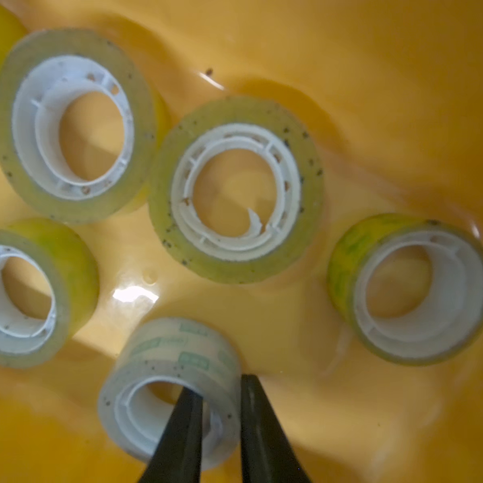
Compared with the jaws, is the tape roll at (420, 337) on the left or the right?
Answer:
right
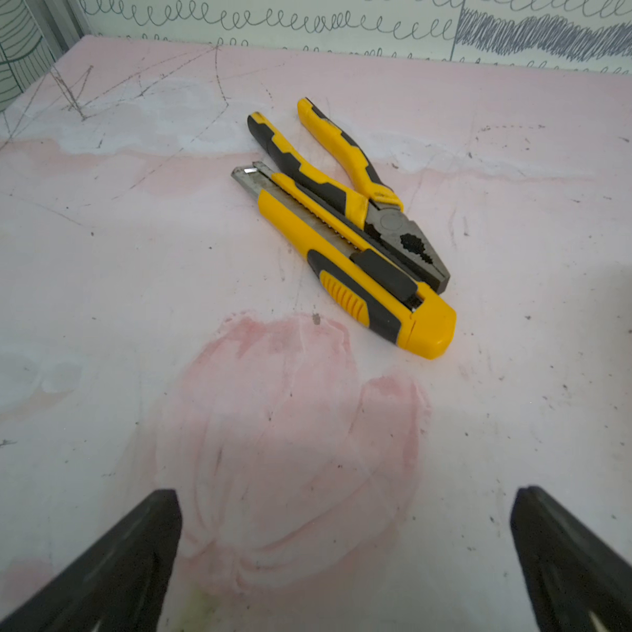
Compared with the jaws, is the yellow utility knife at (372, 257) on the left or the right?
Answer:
right
